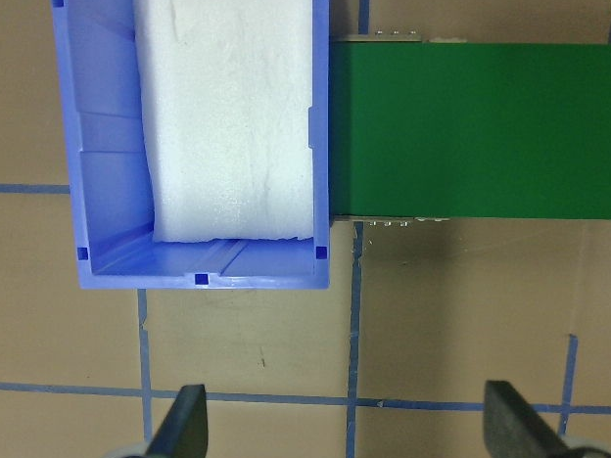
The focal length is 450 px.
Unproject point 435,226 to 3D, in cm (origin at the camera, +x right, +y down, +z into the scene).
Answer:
(13.8, -0.3, 48.2)

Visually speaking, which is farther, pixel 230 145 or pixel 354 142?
pixel 230 145

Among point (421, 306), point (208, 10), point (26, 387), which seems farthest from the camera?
point (26, 387)

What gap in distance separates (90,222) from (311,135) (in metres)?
0.191

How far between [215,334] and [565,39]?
0.475 m

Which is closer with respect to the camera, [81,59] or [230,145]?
[81,59]

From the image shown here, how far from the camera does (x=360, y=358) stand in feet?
1.682

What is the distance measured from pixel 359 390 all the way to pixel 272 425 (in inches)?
4.38

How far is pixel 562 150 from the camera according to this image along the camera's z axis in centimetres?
39.4

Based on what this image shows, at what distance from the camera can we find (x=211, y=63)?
0.431 metres

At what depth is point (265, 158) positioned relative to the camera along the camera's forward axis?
0.443 m

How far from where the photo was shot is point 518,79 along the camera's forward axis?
386 mm

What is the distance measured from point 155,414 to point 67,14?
43.1 centimetres

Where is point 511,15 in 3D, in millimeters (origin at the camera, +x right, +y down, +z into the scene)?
(201, -209, 442)

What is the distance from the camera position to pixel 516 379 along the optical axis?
1.667ft

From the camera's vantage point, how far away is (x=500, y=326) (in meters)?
0.498

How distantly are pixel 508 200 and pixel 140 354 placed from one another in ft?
1.401

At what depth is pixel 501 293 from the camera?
49.2 cm

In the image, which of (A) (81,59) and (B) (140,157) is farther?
(B) (140,157)

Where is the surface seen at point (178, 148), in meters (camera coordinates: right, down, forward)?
(-0.124, -0.079, 0.446)

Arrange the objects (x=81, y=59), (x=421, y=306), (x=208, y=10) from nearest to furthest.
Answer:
(x=81, y=59) → (x=208, y=10) → (x=421, y=306)

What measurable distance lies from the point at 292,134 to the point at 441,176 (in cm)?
14.5

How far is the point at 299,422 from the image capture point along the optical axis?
1.740 feet
